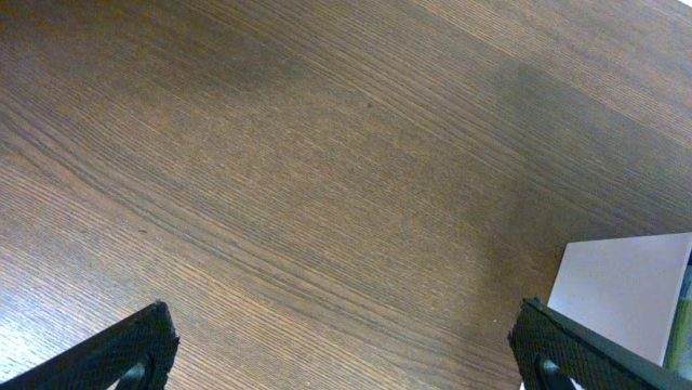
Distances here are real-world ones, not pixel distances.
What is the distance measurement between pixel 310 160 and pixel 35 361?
22.4 centimetres

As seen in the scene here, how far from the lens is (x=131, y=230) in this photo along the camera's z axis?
0.248m

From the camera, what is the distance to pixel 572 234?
28.2cm

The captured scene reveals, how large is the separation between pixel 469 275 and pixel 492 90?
0.159 meters

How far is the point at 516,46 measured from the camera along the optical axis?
315mm

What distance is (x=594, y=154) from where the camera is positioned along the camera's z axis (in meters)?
0.299

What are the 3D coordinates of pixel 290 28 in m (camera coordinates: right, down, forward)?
(-0.048, -0.141, 0.294)

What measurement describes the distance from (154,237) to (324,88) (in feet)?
0.562

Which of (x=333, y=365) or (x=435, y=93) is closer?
(x=333, y=365)

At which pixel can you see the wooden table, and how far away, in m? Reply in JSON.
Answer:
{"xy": [270, 163], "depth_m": 0.268}

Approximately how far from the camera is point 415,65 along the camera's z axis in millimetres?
299

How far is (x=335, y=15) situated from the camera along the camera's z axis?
0.302m

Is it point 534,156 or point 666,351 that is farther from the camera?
point 534,156

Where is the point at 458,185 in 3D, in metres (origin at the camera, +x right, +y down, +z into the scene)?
(0.089, -0.008, 0.281)

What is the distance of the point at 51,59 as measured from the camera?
26.8 centimetres

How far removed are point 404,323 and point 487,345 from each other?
6.4 cm

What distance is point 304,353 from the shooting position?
0.796ft

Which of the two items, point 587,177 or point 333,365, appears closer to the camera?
point 333,365
